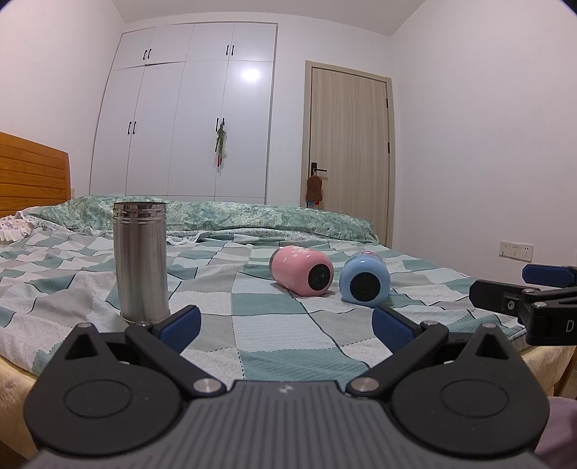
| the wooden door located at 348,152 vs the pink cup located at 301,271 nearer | pink cup |
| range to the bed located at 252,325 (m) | 0.315 |
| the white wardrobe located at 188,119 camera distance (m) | 2.127 |
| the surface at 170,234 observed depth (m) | 1.008 |
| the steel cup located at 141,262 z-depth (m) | 0.253 |
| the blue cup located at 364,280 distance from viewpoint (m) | 0.390 |
